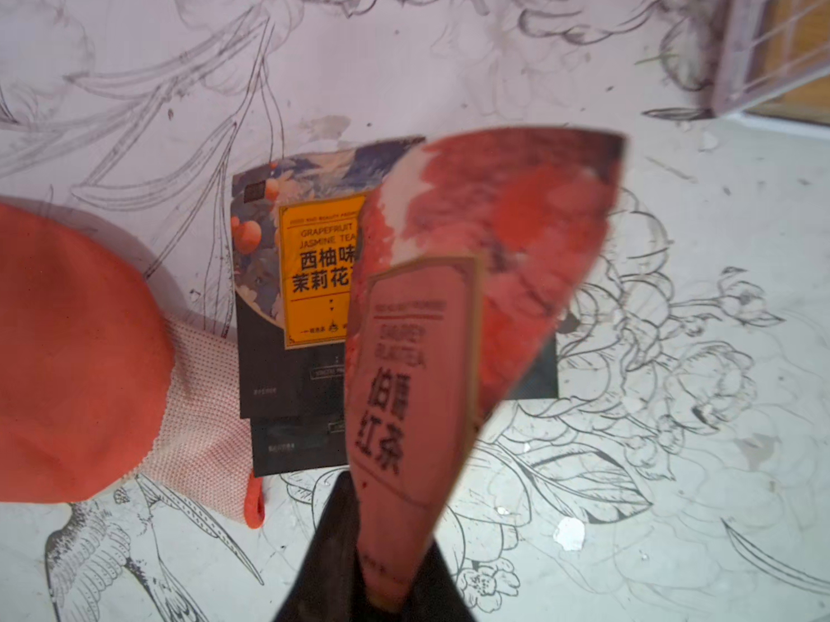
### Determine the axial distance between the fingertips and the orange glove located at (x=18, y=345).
The orange glove located at (x=18, y=345): 62 mm.

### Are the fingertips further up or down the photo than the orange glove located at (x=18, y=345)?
The fingertips are further down in the photo.

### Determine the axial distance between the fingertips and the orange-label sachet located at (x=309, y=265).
The orange-label sachet located at (x=309, y=265): 59 mm.

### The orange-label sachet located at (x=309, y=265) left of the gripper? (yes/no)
yes

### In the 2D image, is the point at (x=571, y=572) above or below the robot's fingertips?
In the 2D image, the point at (x=571, y=572) is below the robot's fingertips.

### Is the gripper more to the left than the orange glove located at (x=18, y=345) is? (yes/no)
no

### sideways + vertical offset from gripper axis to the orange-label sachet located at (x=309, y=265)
The gripper should go 24 mm left and 32 mm up.

